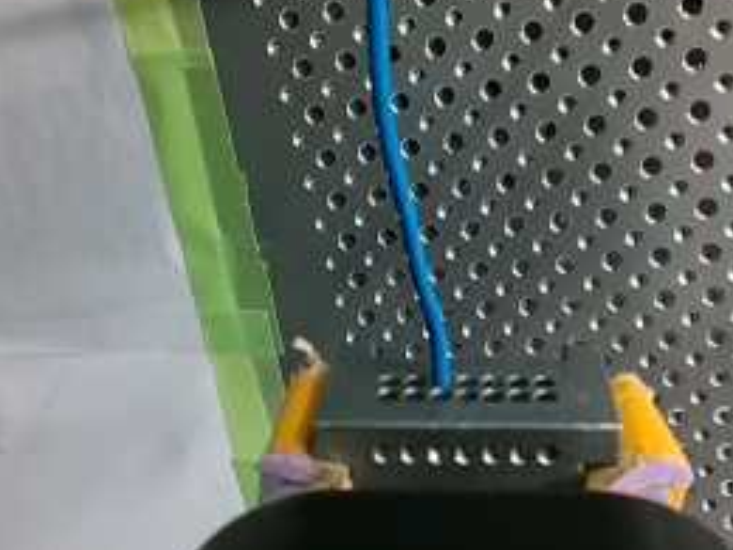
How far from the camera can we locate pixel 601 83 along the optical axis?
0.327 m

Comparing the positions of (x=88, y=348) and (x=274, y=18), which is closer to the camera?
(x=274, y=18)

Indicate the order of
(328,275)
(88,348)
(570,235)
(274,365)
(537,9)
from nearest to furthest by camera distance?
(537,9)
(570,235)
(328,275)
(274,365)
(88,348)

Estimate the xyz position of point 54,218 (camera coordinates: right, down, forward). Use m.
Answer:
(-0.159, -0.029, 0.458)

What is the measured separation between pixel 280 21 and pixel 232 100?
0.043 metres

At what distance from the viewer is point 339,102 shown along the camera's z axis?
368 millimetres

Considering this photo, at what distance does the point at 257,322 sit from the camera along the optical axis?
0.433 metres

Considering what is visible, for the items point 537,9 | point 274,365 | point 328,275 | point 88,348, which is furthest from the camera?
point 88,348

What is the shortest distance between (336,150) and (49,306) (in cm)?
20.6

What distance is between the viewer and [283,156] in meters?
0.388

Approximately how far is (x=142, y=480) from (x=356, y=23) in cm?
30.3

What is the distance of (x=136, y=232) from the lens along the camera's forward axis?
0.438m

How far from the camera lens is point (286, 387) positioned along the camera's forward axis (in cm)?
44.5

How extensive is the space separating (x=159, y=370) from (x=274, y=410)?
6.8cm

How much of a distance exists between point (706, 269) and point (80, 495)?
39.5 centimetres

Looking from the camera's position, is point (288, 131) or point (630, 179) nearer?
point (630, 179)

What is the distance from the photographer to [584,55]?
325mm

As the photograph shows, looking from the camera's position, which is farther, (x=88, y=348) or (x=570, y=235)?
(x=88, y=348)

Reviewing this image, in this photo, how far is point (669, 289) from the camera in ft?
1.158

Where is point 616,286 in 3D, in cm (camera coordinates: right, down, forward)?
(10.8, 0.5, 36.1)

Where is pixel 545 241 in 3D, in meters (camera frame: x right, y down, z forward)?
(0.078, -0.015, 0.366)

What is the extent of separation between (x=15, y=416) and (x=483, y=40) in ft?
1.225

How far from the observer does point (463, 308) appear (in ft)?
1.283
